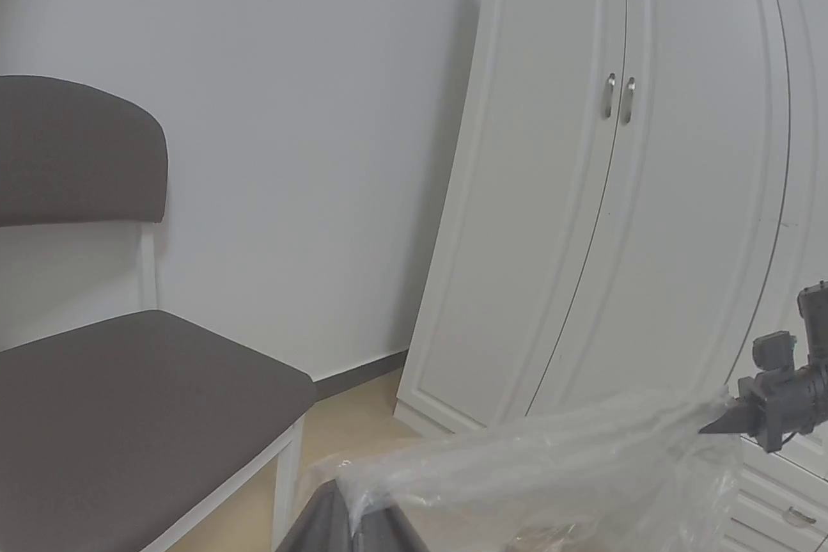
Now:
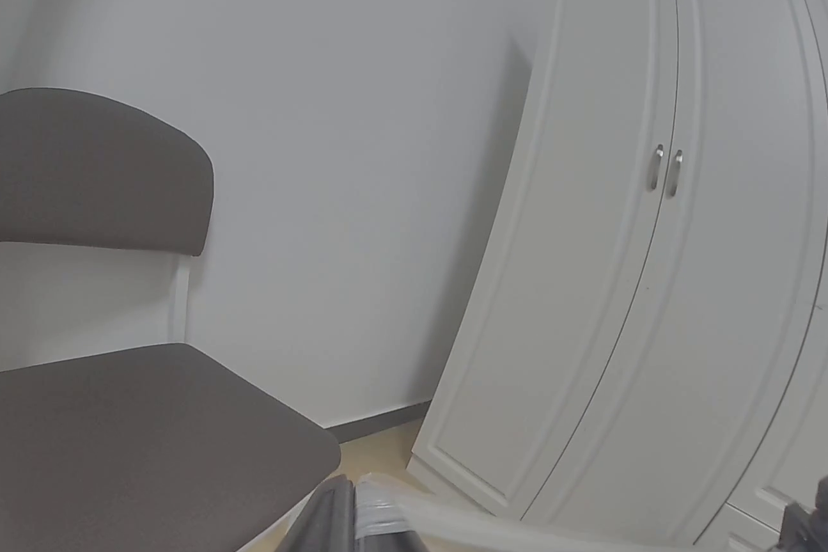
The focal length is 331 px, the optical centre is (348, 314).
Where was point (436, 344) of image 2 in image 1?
[410, 291]
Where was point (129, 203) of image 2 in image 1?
[87, 176]
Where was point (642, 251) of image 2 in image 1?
[601, 179]
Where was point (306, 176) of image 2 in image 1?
[260, 133]
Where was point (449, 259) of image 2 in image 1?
[414, 206]
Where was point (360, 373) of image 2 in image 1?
[337, 325]
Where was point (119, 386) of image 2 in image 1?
[98, 354]
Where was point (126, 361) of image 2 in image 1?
[102, 332]
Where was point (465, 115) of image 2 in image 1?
[417, 61]
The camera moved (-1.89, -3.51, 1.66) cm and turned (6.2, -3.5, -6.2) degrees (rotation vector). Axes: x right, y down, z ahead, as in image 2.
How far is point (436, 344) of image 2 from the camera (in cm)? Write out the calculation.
In image 1: (410, 291)
Lens distortion: small
Corrected for the turn = (410, 291) rotated by (-6.2, 3.5, 6.2) degrees = (431, 335)
Parallax in y = 335 - 344 = -9 px, too small to triangulate
Depth by eye ≈ 129.1 cm
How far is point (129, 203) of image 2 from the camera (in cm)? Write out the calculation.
In image 1: (87, 176)
Lens distortion: too large to triangulate
Depth by eye ≈ 40.8 cm
